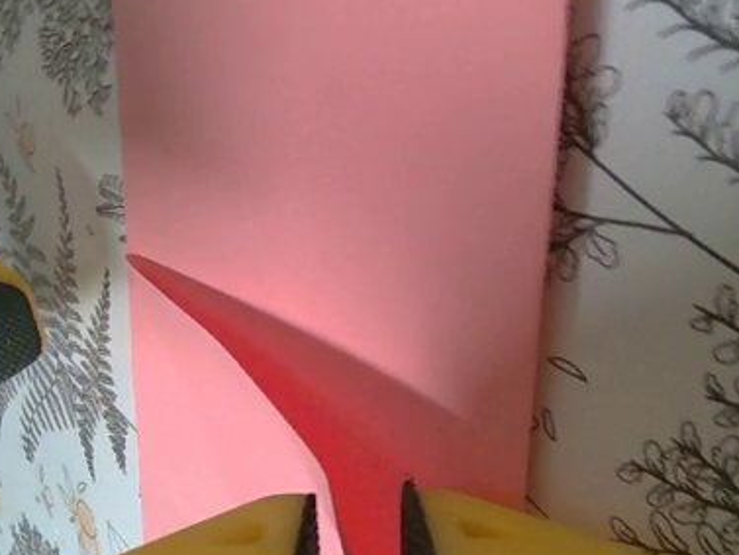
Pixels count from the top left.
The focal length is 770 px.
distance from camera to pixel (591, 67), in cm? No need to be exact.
Roughly 8 cm from the viewpoint.
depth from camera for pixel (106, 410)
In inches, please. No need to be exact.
7 in.
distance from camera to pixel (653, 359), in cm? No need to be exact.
The depth is 8 cm.
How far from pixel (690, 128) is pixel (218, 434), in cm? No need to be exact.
Around 10 cm.
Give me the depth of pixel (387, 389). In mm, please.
It's about 110 mm away.
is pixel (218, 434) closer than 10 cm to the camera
no
